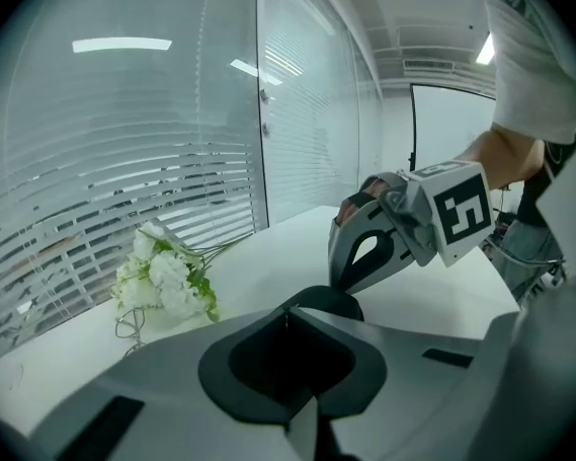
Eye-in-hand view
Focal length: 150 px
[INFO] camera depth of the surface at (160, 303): 15.0 centimeters
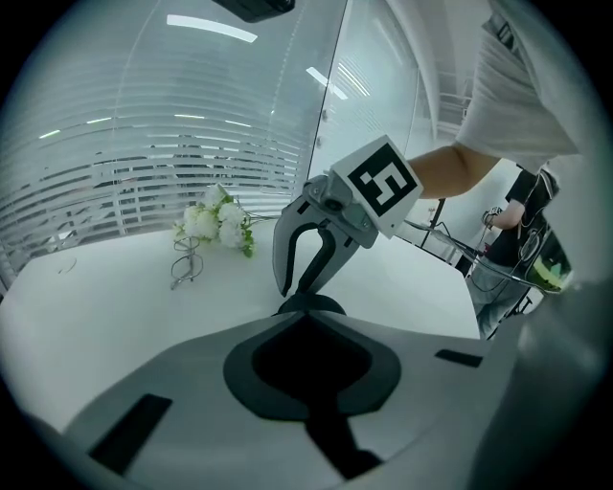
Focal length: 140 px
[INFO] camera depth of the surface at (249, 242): 27.7 centimeters
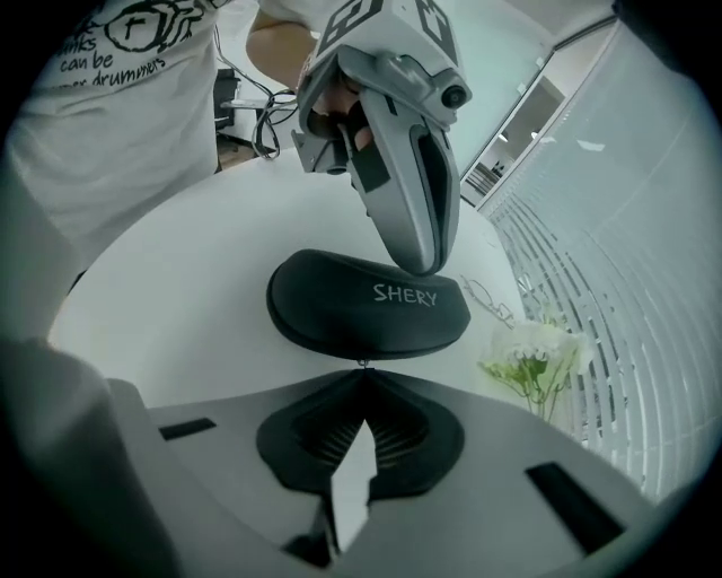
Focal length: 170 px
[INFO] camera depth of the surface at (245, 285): 13.7 centimeters
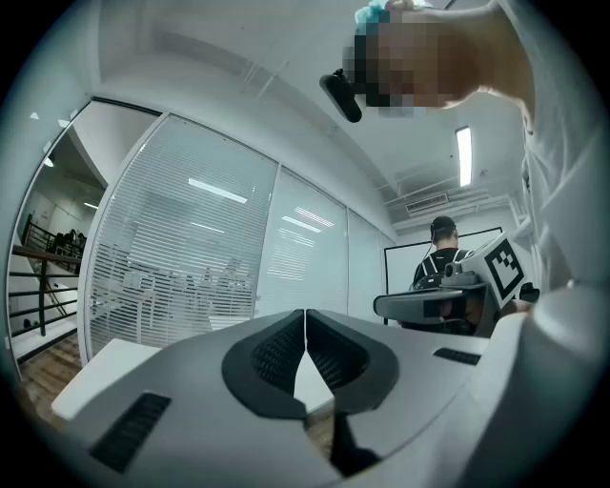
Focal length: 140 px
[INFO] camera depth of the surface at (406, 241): 319.3 centimeters
